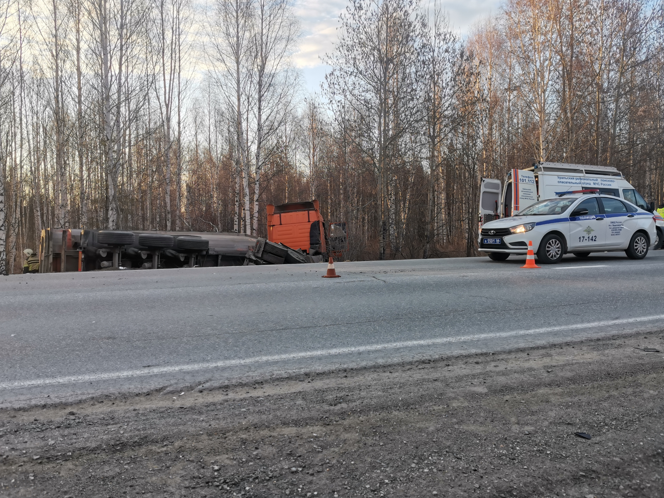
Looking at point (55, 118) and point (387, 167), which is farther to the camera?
point (55, 118)

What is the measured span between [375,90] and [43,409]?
18159 mm

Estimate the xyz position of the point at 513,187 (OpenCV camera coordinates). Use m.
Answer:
(5.92, -2.01, 14.17)

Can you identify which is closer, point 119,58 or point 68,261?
point 68,261

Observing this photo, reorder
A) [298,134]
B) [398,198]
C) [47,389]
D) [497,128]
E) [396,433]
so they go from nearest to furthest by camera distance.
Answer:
[396,433] < [47,389] < [398,198] < [497,128] < [298,134]

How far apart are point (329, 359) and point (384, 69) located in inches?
677

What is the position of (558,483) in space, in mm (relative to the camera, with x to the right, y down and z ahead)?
(1014, 1049, 1945)

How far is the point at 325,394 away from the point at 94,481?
1418 millimetres

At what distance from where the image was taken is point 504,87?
29432mm

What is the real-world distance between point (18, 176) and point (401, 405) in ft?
122

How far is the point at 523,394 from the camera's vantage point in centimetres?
291

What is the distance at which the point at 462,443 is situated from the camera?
2265mm

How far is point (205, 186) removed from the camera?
42.3 metres

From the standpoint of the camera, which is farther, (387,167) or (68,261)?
(387,167)

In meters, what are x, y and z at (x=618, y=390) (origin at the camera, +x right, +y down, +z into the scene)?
(1.97, 0.97, 2.99)

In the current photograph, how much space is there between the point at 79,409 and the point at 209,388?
0.80 m

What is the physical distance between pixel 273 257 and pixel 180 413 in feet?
35.4

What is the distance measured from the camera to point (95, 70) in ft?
63.8

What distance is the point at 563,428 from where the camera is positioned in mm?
2442

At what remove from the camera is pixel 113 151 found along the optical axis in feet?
60.7

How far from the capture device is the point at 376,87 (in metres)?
18.6

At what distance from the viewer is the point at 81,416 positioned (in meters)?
2.60

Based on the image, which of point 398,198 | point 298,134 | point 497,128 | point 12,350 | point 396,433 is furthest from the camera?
point 298,134
